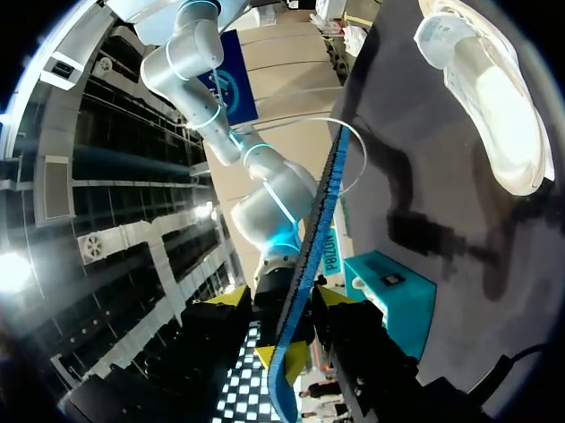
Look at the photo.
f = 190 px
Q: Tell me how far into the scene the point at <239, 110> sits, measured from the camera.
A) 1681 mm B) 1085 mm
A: A
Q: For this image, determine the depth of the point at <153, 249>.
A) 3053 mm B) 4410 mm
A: B
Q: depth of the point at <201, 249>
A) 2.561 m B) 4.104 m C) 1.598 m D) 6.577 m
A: D
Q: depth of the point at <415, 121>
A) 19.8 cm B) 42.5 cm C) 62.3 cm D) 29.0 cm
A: D
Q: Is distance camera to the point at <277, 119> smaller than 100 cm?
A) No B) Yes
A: A
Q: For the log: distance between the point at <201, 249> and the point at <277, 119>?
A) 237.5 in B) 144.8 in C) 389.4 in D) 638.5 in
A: A
